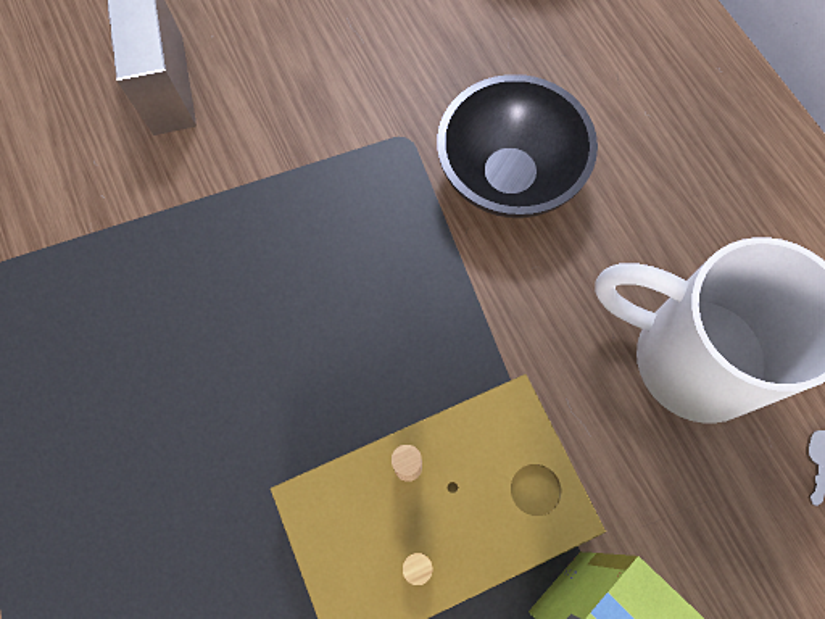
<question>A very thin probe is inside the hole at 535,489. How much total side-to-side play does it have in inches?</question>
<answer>0.9 inches.</answer>
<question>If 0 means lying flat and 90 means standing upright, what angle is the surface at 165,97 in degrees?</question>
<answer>90°.</answer>
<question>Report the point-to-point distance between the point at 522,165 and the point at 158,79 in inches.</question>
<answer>8.4 inches.</answer>
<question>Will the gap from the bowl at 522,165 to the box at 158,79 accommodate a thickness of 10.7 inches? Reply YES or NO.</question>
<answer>NO.</answer>
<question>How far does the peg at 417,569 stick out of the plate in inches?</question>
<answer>0.6 inches.</answer>
